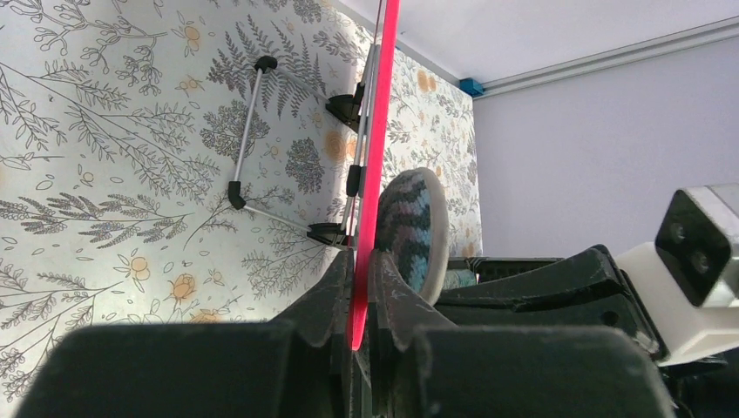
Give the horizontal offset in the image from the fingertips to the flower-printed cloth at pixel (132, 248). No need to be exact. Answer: left: 17 cm
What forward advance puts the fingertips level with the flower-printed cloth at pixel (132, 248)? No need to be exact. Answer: approx. 7 cm
